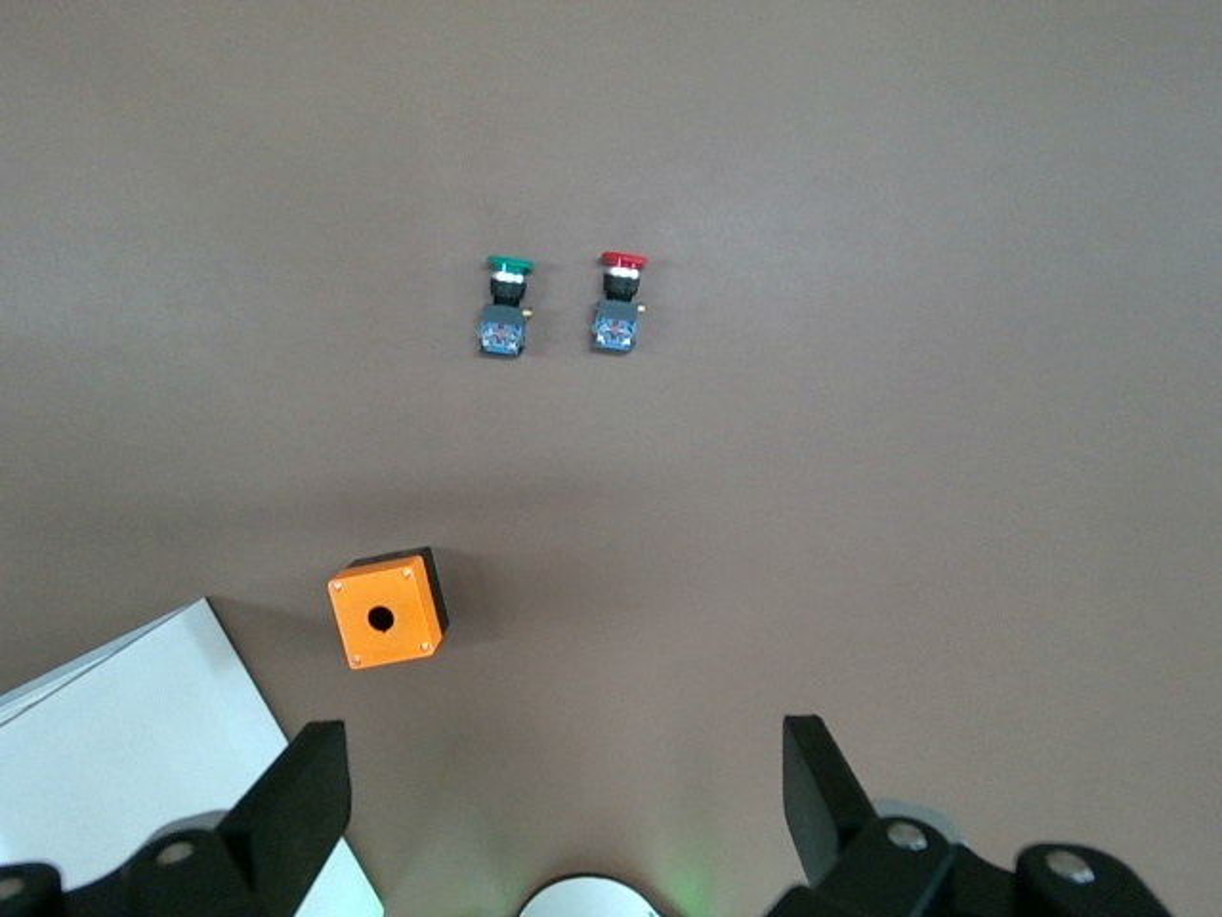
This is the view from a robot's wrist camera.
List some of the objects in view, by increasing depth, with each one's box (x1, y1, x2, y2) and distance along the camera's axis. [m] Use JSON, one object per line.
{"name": "white paper", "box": [0, 600, 384, 917], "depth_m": 0.545}
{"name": "orange box", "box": [328, 546, 449, 669], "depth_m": 0.600}
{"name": "small toy figure", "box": [479, 254, 533, 357], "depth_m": 0.600}
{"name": "small toy figure", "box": [592, 252, 647, 353], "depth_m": 0.601}

